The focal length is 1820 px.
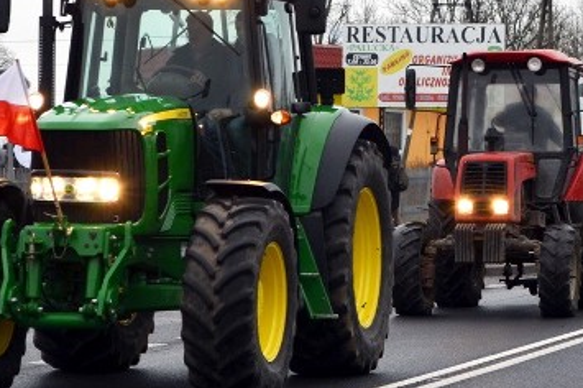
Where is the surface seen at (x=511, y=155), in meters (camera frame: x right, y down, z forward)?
(2.32, -0.41, 19.14)

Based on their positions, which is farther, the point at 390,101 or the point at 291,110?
the point at 390,101

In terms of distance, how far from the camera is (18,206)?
11.6 metres

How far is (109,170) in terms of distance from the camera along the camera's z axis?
11.2m

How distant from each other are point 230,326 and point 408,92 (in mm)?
8947

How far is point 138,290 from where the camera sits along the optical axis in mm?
11363

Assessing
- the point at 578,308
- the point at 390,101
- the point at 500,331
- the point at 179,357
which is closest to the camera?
the point at 179,357

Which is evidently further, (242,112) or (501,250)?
(501,250)

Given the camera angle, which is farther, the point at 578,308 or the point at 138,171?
the point at 578,308

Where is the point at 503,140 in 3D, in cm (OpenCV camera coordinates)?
(231, -58, 1980)

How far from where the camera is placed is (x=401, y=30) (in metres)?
44.8

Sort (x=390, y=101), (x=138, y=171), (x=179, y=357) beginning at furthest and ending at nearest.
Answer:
(x=390, y=101)
(x=179, y=357)
(x=138, y=171)

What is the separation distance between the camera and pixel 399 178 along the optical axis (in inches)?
568

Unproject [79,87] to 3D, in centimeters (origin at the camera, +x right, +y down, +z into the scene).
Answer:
(-142, -71, 1234)

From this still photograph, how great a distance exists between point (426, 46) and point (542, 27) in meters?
20.8

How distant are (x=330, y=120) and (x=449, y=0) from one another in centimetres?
5412

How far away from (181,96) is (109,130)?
0.92 m

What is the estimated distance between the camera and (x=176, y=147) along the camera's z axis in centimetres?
1157

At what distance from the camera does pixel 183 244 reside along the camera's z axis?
11.5 m

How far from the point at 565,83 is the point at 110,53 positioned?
8.49 meters

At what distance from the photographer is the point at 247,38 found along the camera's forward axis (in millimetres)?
12099

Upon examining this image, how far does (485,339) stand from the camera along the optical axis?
53.0 ft

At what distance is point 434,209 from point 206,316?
9.04 metres
